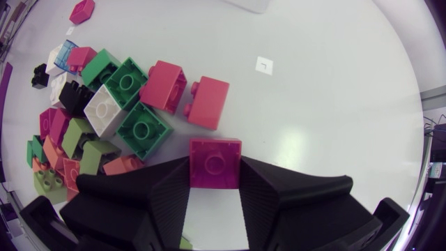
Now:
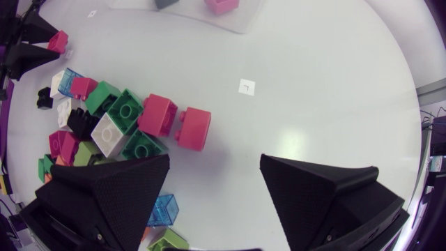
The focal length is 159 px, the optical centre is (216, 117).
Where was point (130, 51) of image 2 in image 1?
[137, 24]
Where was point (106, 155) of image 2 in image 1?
[99, 134]
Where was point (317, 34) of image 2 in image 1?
[331, 24]
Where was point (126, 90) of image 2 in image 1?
[129, 59]
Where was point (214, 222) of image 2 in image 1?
[221, 218]
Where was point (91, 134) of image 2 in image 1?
[84, 110]
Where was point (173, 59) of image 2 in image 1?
[184, 32]
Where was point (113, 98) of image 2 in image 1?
[113, 68]
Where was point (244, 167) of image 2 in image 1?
[259, 154]
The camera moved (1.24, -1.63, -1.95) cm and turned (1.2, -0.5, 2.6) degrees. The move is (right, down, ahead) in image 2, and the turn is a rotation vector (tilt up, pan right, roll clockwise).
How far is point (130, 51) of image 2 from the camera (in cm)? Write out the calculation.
Match in image 1: (137, 24)
Lens distortion: too large to triangulate
Depth ≈ 15.9 cm
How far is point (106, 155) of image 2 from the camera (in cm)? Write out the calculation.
Match in image 1: (99, 134)
Lens distortion: too large to triangulate
Depth ≈ 12.1 cm
